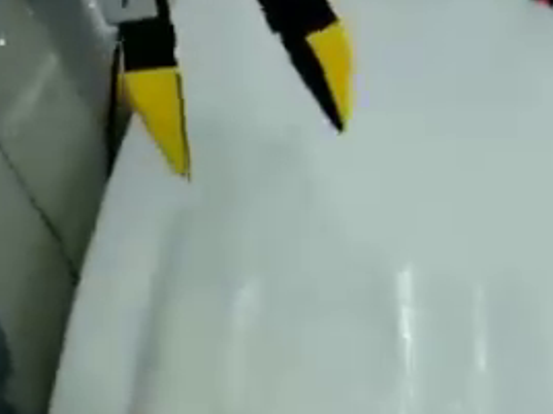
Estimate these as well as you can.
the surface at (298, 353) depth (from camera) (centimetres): 21
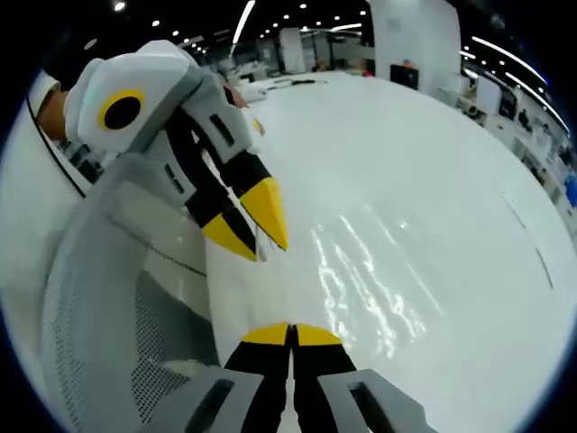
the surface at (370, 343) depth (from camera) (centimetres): 14
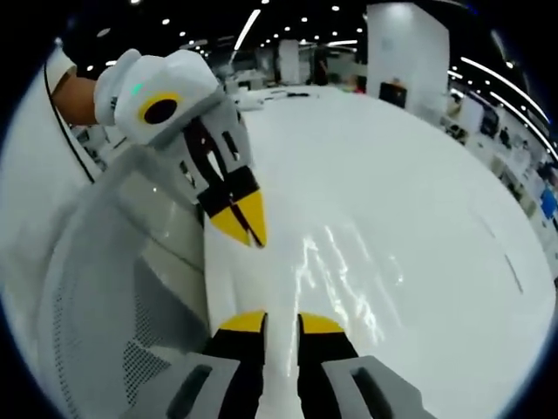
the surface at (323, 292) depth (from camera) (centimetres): 20
